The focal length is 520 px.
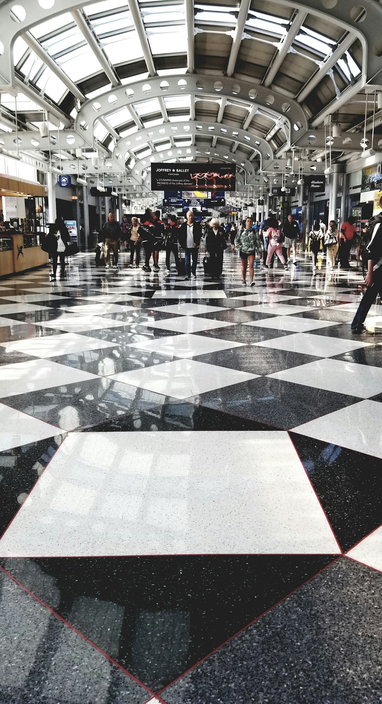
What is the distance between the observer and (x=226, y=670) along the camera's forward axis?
4.38ft

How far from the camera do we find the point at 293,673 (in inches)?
52.3

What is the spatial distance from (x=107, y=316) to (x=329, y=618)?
241 inches

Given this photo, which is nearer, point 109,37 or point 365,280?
point 365,280

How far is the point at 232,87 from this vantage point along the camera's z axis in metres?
18.7

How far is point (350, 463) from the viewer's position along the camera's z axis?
2564 mm

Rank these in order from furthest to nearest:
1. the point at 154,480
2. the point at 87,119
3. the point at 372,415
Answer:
1. the point at 87,119
2. the point at 372,415
3. the point at 154,480

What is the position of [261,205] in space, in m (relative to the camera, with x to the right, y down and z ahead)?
(6.73, -13.94, 49.78)

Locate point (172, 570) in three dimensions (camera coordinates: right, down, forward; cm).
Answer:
(-6, 73, 174)

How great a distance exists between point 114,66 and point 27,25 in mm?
9228

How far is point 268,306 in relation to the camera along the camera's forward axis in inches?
328

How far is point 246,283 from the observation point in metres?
12.2

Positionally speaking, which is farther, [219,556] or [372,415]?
[372,415]

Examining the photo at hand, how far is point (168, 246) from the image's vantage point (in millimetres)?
15516

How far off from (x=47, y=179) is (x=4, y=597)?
2875cm

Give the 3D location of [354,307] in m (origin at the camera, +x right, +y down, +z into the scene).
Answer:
(2.63, -0.72, 8.37)

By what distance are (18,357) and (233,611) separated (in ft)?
12.3

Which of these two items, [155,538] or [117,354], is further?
[117,354]

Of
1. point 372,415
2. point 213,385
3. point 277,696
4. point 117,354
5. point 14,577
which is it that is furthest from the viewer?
point 117,354

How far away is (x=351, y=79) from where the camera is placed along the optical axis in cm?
1641

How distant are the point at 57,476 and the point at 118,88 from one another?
19.3m

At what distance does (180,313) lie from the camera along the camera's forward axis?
24.4 feet

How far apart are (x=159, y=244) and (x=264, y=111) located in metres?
10.1
